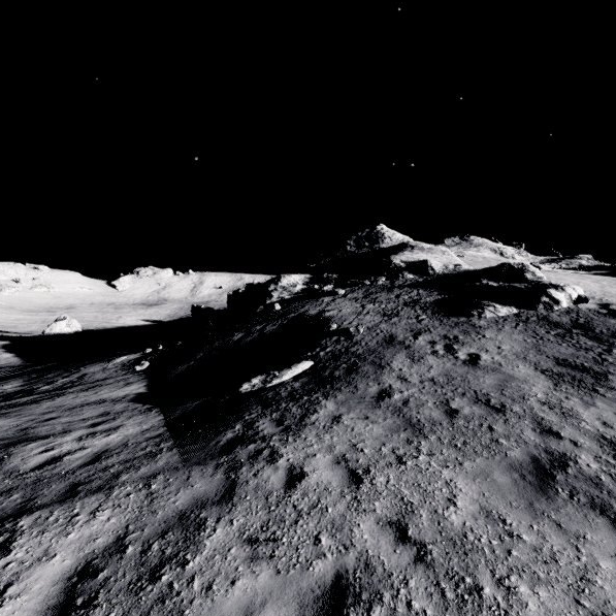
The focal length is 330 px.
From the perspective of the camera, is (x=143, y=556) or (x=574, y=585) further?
(x=143, y=556)

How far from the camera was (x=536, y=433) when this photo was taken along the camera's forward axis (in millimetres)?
6593

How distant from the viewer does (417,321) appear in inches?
662

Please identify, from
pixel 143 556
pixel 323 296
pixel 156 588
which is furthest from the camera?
pixel 323 296

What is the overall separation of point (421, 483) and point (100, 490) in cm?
560

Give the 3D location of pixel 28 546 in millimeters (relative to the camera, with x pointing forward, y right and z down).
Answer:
(4888, -3958, 3383)

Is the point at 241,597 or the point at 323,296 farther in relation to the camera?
the point at 323,296

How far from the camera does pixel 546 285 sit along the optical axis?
1785 centimetres

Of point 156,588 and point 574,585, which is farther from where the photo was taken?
point 156,588

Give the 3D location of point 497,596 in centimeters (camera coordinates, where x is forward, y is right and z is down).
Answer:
(359, 206, 312)

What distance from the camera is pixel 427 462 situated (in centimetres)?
609

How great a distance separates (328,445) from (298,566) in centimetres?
288

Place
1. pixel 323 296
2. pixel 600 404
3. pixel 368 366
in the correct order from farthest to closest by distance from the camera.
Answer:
pixel 323 296 → pixel 368 366 → pixel 600 404

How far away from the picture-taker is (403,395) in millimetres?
9103

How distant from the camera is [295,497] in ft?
17.8

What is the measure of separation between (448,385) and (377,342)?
507 centimetres

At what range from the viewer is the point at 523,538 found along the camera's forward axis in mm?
4306

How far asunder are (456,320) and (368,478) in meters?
12.5

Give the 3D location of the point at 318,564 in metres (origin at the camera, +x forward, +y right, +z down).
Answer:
(4.17, 0.14, 3.18)

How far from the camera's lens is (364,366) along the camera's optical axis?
1167 cm

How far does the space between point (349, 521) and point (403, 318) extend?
547 inches

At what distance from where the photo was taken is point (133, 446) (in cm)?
821

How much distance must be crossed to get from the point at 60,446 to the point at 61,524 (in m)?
4.02
